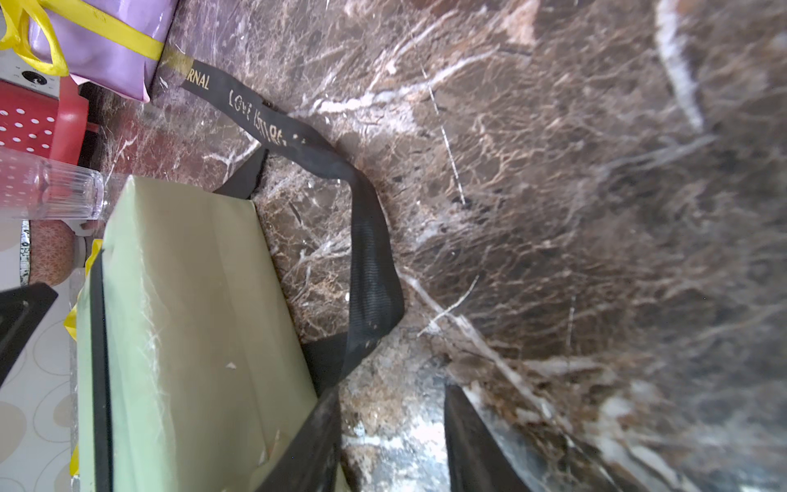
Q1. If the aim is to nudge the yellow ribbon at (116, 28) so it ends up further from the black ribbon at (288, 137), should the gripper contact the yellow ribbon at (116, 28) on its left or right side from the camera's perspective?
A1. right

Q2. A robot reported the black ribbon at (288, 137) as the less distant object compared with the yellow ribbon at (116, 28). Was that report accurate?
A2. yes

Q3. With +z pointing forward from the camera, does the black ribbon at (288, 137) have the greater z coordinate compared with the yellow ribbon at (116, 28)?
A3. no

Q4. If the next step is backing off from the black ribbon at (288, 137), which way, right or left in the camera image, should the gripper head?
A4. right

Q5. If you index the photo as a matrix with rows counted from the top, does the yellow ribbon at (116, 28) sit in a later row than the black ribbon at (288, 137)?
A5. no

